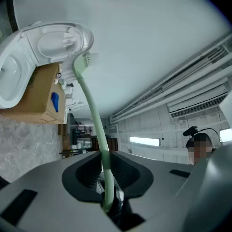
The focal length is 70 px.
Q1. How far from the point at x=49, y=142 is the point at x=121, y=61?
Options: 2.28 m | 1.29 m
A1. 2.28 m

Q2. How far from the point at x=123, y=84 is the point at x=130, y=109?
Options: 0.64 m | 1.18 m
A2. 1.18 m

Q3. How far from the point at x=80, y=124 is the point at x=146, y=134?
Options: 3.79 m | 15.11 m | 7.57 m | 30.17 m
A3. 3.79 m

Q4. how far away is the point at x=80, y=124 from the camera in this shot
Options: 6.57 m | 4.09 m
A4. 4.09 m

Q5. Would you say the point at x=96, y=141 is behind the point at x=121, y=61, depth-wise, from the camera's view?
Options: Yes | No
A5. Yes

Q6. I want to know how far the point at x=123, y=84 is from the camera.
Options: 2.89 m | 5.70 m | 0.74 m | 1.46 m
A6. 1.46 m

